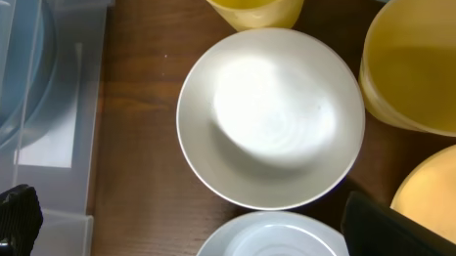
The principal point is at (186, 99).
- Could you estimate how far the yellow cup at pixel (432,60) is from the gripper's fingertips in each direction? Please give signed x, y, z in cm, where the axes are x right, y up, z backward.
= (16.2, 6.1, -11.2)
